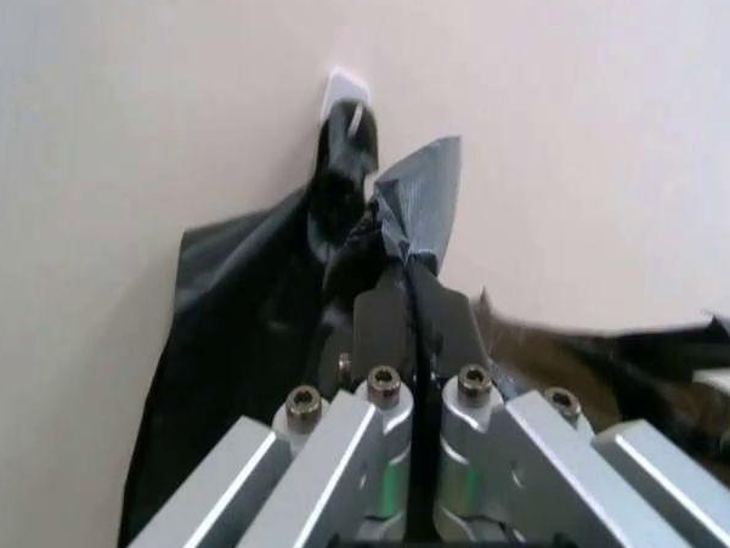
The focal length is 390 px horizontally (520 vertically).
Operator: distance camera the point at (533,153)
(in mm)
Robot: 564 mm
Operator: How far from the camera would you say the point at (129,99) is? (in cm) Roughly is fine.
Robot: 34 cm
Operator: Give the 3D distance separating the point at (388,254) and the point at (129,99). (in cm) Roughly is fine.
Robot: 31 cm
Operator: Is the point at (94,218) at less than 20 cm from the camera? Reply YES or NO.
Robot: NO
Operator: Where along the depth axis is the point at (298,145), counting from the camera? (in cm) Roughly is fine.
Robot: 41 cm
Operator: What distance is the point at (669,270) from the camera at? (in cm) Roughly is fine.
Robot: 78 cm
